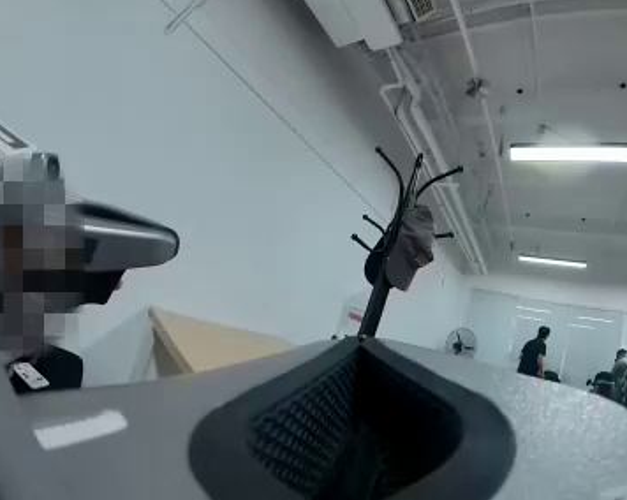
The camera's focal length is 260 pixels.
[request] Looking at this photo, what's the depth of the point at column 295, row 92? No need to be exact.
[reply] 171 centimetres.
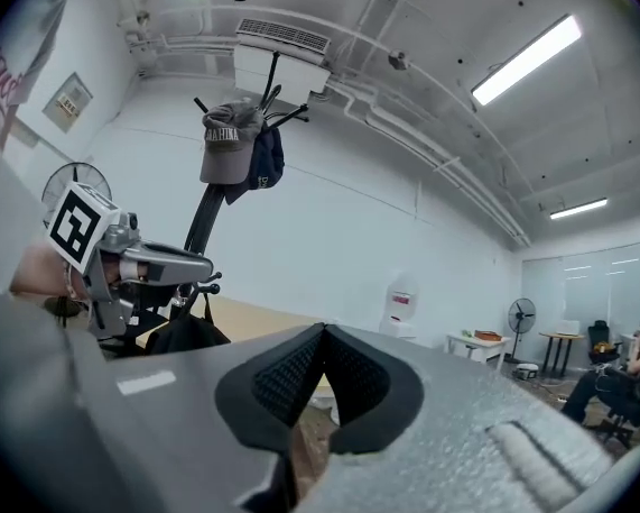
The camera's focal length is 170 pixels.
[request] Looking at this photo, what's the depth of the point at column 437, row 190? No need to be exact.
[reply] 210 centimetres.
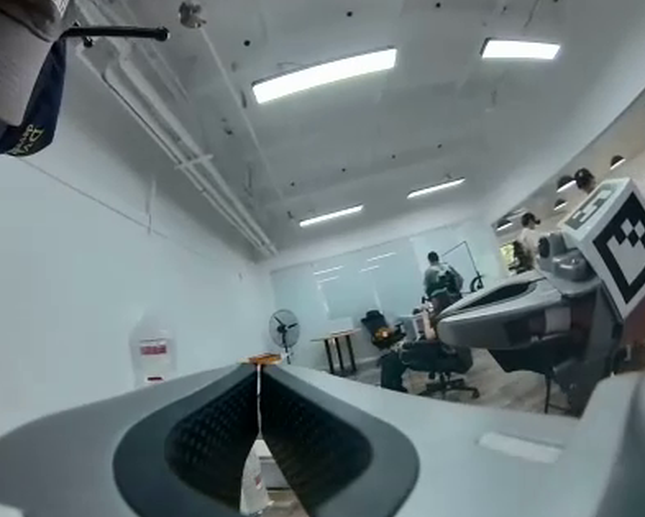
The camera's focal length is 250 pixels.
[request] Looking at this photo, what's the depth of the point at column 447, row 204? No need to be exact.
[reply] 542 centimetres.
